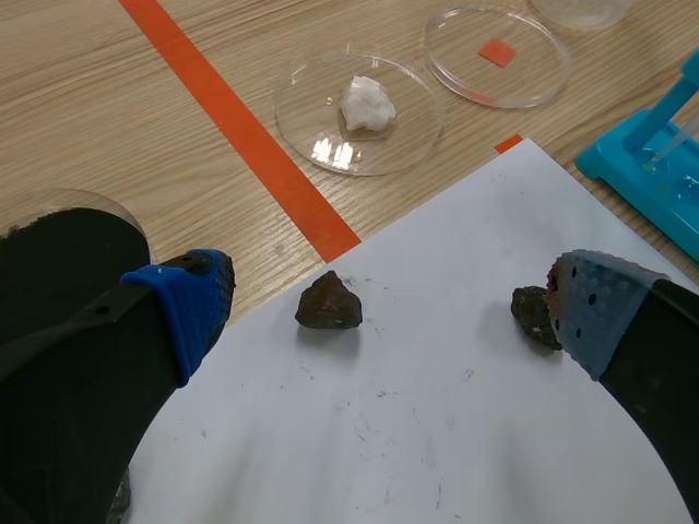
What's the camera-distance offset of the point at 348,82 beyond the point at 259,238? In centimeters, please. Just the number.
5.0
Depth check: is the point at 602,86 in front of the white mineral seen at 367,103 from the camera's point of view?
No.
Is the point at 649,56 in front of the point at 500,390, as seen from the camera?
No.
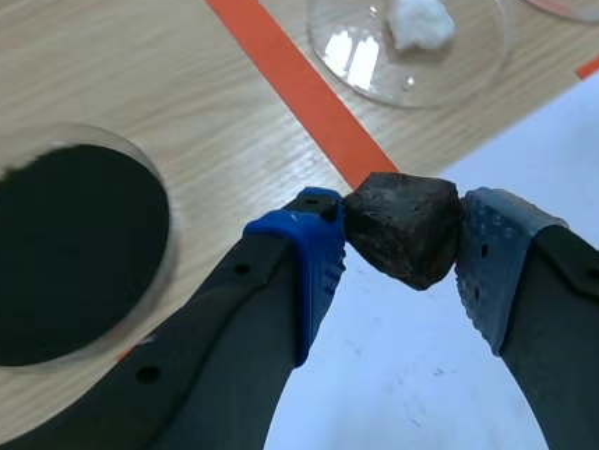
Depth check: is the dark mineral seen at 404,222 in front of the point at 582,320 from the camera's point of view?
No.
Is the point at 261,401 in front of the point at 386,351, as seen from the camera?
Yes.
